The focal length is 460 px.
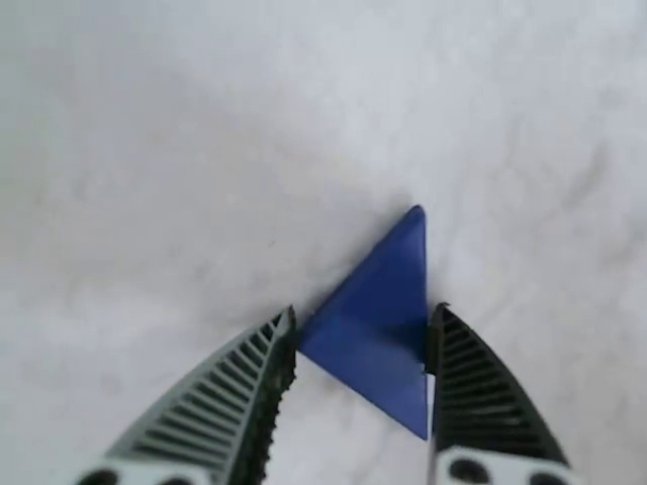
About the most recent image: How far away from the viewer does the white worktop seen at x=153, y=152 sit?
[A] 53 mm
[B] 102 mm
B
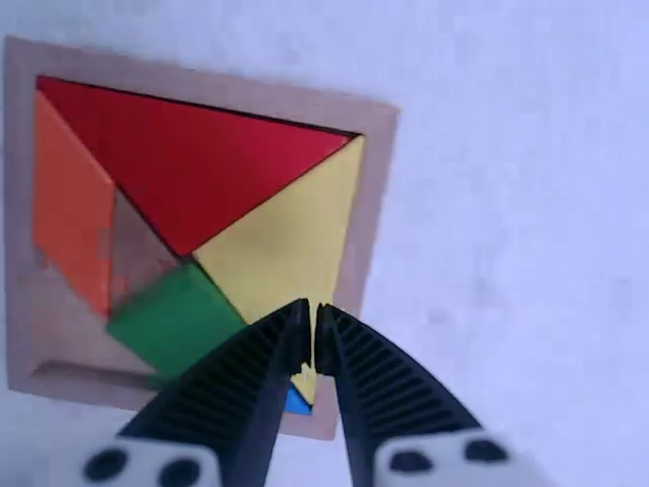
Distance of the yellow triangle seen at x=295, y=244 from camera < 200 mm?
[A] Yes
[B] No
A
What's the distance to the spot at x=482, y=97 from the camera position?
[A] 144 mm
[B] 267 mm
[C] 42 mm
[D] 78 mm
A
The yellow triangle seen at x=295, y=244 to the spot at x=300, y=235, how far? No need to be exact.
4 mm.
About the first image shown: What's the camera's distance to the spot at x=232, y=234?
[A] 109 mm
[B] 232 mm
A
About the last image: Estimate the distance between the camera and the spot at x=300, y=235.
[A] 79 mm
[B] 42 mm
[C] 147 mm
C
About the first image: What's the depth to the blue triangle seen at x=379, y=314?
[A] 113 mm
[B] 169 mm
A
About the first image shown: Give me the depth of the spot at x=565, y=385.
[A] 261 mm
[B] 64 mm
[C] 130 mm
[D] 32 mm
C
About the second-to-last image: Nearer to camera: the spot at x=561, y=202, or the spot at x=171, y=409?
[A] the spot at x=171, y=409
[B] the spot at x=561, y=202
A
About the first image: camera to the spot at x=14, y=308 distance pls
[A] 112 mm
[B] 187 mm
A
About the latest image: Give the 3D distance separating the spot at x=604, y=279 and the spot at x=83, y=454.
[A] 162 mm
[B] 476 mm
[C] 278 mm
A
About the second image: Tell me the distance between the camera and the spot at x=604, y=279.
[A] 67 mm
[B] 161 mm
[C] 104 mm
B
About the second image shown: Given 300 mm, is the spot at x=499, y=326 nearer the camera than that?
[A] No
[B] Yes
B
